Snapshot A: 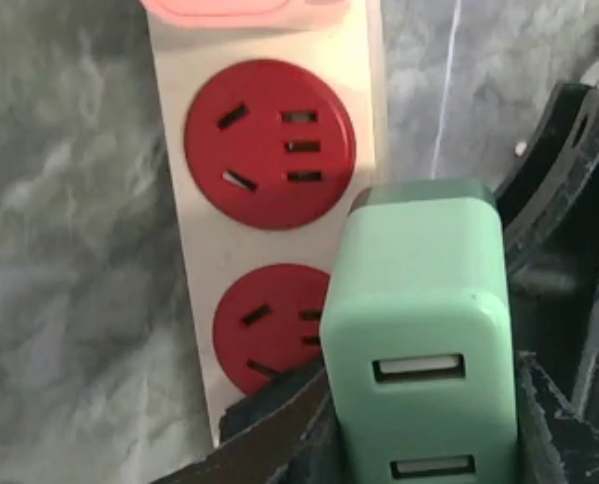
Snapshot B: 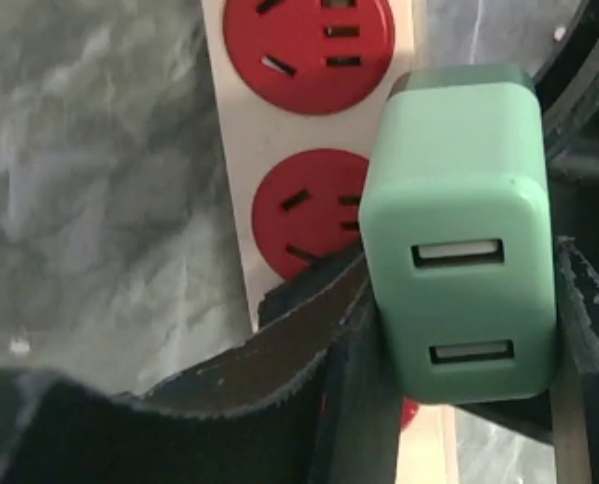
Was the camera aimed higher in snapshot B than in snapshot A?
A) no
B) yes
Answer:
A) no
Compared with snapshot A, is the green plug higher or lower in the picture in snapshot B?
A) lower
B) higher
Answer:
B) higher
